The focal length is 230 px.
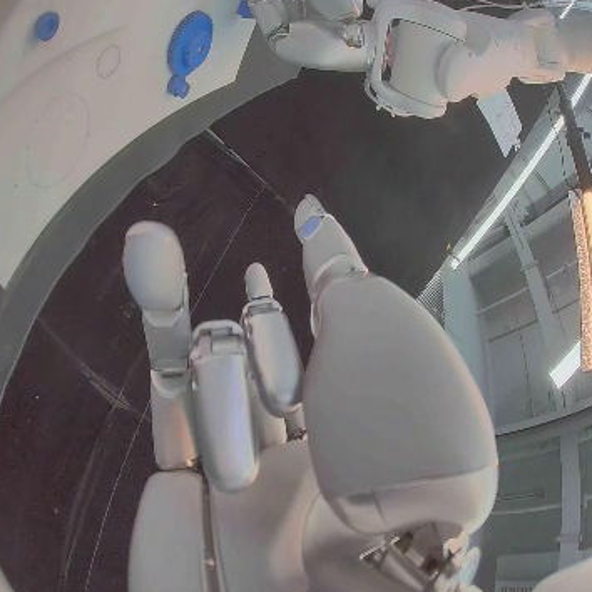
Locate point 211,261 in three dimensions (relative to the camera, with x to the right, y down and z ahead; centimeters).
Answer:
(-30.8, -10.0, 79.1)

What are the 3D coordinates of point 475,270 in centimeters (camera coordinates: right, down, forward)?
(242.3, -30.4, 242.4)

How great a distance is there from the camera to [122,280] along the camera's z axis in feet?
2.002

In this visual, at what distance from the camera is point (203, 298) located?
2.480ft

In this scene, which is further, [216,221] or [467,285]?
[467,285]

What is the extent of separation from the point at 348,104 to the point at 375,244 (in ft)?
1.829

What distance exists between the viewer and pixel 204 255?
0.783m

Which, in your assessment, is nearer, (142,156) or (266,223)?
(142,156)

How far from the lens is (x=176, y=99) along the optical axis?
0.231 meters

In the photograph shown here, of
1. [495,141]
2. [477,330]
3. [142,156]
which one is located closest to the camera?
[142,156]

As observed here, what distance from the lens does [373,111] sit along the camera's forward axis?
2.675 ft

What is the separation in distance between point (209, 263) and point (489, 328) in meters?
3.258

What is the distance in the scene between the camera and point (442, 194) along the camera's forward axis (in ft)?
3.046

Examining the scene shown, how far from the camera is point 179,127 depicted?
281mm

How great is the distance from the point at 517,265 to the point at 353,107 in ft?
9.582

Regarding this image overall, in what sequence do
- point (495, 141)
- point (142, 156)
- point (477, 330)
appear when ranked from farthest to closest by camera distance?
point (477, 330), point (495, 141), point (142, 156)

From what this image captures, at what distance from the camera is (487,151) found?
0.787 metres

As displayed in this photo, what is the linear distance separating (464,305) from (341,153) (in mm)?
2135

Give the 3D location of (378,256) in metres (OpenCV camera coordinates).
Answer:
(0.426, -0.166, 1.108)

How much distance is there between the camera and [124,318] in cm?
60.5

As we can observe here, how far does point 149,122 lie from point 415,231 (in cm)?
113.7

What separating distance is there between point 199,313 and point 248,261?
0.795ft

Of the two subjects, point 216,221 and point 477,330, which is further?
point 477,330
